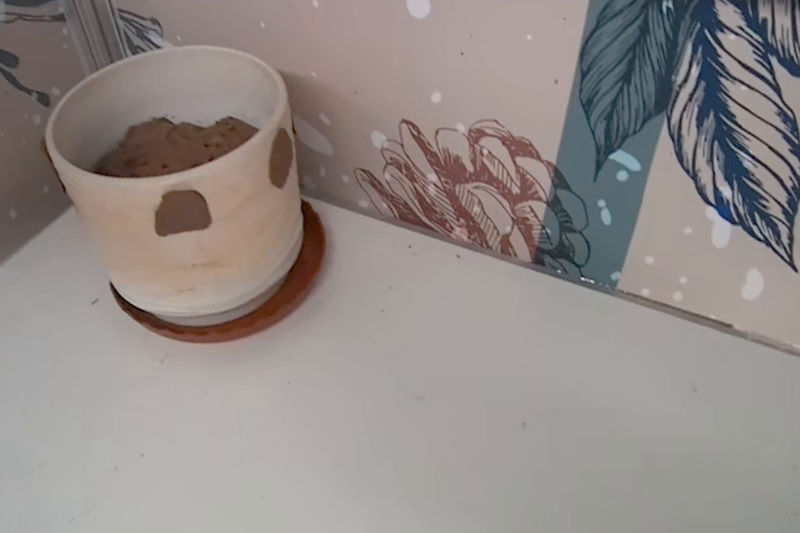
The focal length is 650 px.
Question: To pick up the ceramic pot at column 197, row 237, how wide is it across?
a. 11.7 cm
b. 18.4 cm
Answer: b

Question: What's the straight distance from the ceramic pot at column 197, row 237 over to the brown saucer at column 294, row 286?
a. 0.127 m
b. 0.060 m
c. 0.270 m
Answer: a

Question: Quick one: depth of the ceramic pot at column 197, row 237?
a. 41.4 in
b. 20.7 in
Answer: b

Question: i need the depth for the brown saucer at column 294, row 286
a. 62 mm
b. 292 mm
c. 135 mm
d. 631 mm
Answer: d

